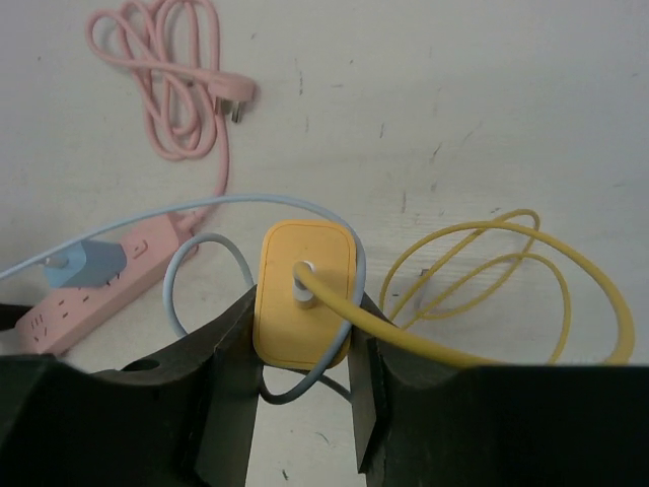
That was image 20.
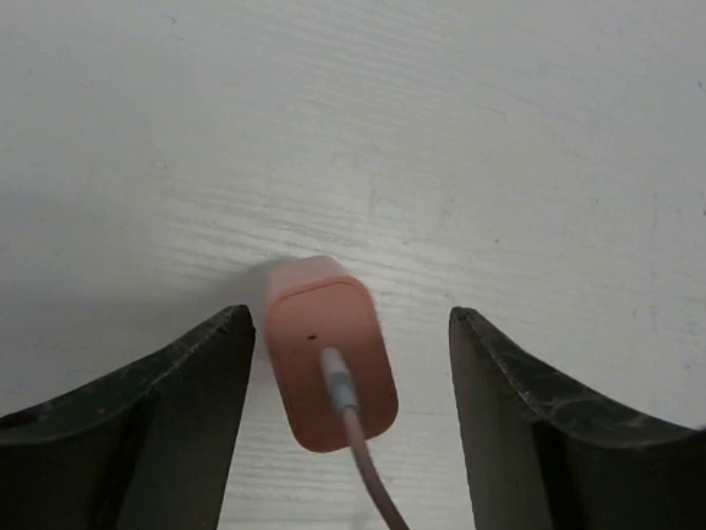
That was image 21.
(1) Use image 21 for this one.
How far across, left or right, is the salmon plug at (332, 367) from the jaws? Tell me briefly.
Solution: Looks like 3 mm to the left.
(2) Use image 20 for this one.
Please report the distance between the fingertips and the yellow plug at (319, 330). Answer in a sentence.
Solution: I estimate 42 mm.
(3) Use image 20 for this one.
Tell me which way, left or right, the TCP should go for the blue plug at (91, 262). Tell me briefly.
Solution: Left, as far as I can tell.
